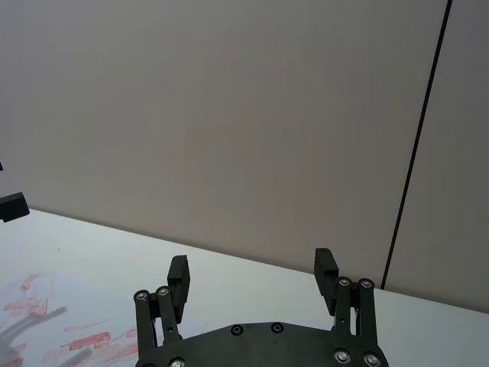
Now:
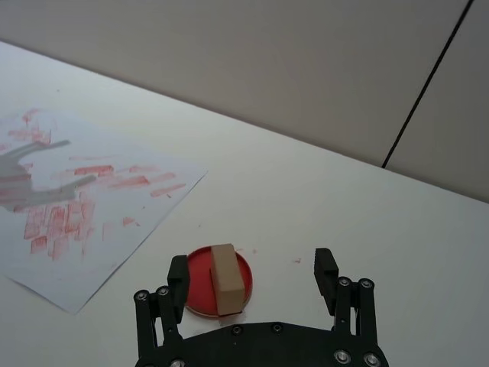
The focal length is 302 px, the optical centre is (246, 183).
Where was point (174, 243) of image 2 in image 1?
out of view
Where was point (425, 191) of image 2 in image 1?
[432, 309]
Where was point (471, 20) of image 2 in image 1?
[421, 156]
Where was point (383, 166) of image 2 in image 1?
[382, 287]
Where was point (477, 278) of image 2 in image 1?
out of view
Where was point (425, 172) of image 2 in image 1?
[426, 288]
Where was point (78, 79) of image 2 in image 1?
[77, 233]
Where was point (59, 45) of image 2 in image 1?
[62, 202]
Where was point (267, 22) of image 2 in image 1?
[248, 171]
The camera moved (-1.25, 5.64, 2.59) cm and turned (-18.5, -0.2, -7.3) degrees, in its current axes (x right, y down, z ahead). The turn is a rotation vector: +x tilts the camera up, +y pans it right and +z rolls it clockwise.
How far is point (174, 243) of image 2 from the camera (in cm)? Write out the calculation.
Same point in image 1: out of view, so can't triangulate
Estimated depth ≈ 29.9 cm
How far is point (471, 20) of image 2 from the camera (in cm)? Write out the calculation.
Same point in image 1: (421, 156)
Lens distortion: small
Without the rotation = (421, 156) rotated by (18.5, 0.2, 7.3) degrees = (444, 77)
Disparity in y = 77 − 20 = 57 px
Pixels from centre = 77 − 183 = -106 px
Depth = (focal length × move down − pixels from centre × move ahead) / disparity = (302 × 5.64 − (-106) × 2.59) / 57 = (1703.28 − (-274.54)) / 57 = 1977.82 / 57 = 34.7 cm
